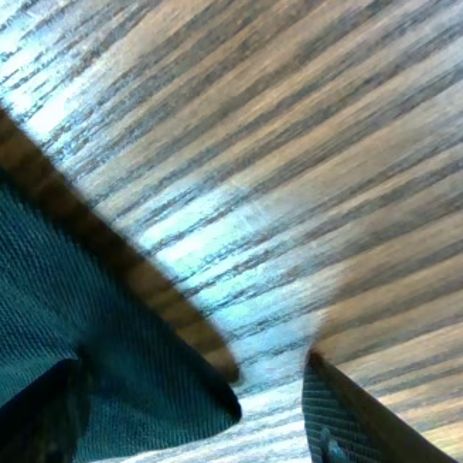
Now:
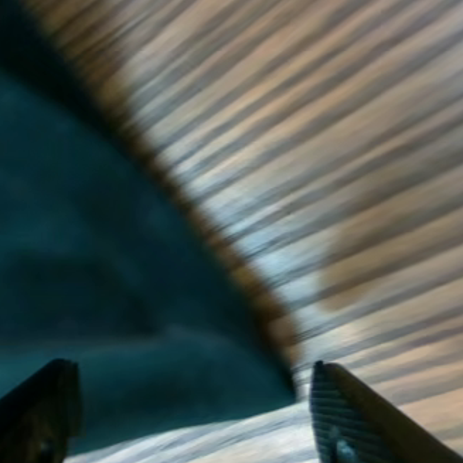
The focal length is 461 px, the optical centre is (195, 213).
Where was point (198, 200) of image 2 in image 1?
[149, 253]
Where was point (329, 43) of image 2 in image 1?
[301, 80]
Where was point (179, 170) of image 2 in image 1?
[124, 221]
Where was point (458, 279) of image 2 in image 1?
[441, 329]
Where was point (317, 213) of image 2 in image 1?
[288, 265]
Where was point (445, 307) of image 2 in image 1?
[426, 355]
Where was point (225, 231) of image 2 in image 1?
[182, 284]
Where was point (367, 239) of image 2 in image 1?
[343, 291]
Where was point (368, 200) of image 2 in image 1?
[346, 252]
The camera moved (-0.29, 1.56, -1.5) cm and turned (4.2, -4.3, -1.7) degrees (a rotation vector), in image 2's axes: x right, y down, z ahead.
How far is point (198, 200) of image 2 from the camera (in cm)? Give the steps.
Match in image 1: (149, 253)
Lens distortion: small
Without the rotation = (149, 253) rotated by (-4.2, 4.3, 1.7) degrees = (182, 286)
Disparity in y = 286 - 200 = 86 px
Pixels from centre = 286 - 213 = 73 px
Depth = (focal length * move down - pixels from centre * move ahead) / disparity = (461 * 1.56 - 73 * (-1.5)) / 86 = (719.16 - (-109.5)) / 86 = 828.66 / 86 = 9.6 cm
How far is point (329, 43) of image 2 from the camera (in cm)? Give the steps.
Match in image 1: (301, 80)
Lens distortion: small
Without the rotation = (301, 80) rotated by (-4.2, 4.3, 1.7) degrees = (339, 117)
Disparity in y = 117 - 43 = 74 px
Pixels from centre = 117 - 213 = -96 px
Depth = (focal length * move down - pixels from centre * move ahead) / disparity = (461 * 1.56 - (-96) * (-1.5)) / 74 = (719.16 - 144) / 74 = 575.16 / 74 = 7.8 cm
